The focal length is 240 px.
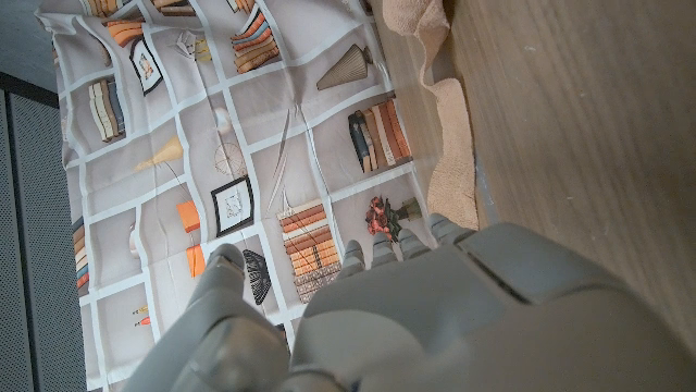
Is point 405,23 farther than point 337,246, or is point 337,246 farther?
point 337,246

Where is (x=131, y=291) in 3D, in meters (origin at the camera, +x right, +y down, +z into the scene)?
(-0.501, 0.194, 0.572)

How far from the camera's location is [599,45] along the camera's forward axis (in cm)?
10.4

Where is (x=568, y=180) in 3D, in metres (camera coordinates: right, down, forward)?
(0.128, -0.011, 0.137)

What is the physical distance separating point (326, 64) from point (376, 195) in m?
0.305

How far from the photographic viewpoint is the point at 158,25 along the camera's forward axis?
0.604 metres

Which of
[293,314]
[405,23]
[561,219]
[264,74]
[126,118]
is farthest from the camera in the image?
[126,118]

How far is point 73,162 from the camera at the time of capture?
0.643 meters

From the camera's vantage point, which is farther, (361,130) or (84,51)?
(84,51)

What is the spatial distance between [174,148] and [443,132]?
60.2 cm

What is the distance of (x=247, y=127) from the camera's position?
0.563m

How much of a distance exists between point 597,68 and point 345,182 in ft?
1.421

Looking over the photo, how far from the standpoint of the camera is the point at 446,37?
9.19 inches

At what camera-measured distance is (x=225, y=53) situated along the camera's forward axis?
578mm

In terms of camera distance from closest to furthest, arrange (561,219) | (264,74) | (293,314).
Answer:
(561,219) < (293,314) < (264,74)

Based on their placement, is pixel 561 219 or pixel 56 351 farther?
pixel 56 351

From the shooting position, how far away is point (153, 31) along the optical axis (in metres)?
0.596

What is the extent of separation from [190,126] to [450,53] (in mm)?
576

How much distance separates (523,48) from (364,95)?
410 millimetres

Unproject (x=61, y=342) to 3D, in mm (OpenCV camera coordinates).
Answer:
(-686, 315, 591)

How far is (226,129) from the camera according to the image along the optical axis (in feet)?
1.842

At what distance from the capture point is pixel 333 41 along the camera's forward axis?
1.837 ft

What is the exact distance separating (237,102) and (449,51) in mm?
483
